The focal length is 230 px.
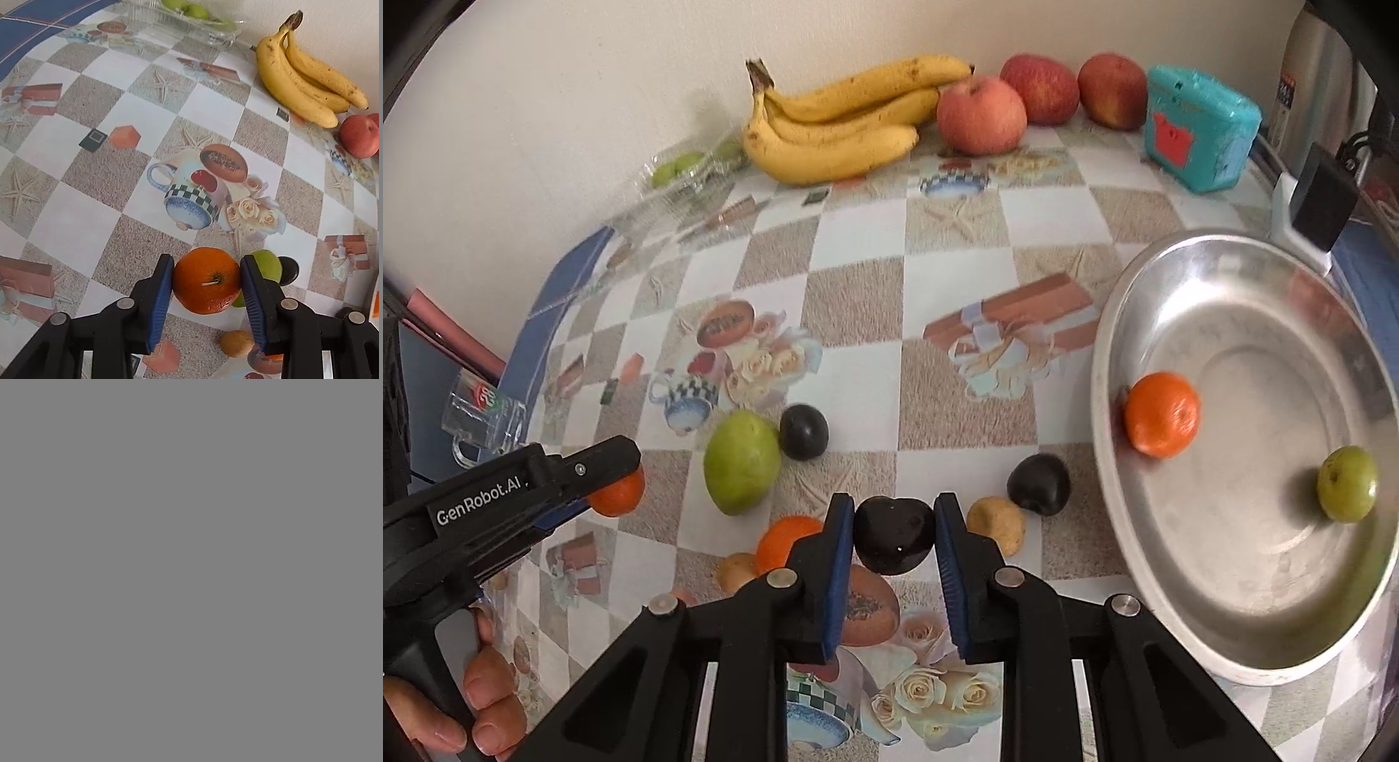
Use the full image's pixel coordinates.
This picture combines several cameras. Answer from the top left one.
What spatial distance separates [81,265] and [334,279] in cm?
26.1

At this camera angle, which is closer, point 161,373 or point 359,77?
point 161,373

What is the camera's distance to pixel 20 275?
0.142 m

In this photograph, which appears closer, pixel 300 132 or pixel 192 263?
pixel 192 263

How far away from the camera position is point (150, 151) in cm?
21.7

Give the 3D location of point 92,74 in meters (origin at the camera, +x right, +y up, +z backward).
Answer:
(-0.118, 0.138, -0.233)

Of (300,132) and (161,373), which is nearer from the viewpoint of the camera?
(161,373)

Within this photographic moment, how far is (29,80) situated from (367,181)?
513 millimetres

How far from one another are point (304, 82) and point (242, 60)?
108 mm

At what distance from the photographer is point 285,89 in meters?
0.278

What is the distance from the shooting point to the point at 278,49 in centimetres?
27.3

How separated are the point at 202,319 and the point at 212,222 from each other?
0.086 meters

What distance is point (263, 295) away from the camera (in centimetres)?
7.5

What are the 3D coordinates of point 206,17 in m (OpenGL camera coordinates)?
(0.024, 0.292, -0.309)

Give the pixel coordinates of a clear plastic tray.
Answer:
(189, 17)

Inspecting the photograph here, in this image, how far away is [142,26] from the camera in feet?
1.004

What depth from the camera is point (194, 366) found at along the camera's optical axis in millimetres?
148

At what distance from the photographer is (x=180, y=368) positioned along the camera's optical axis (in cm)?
14.4
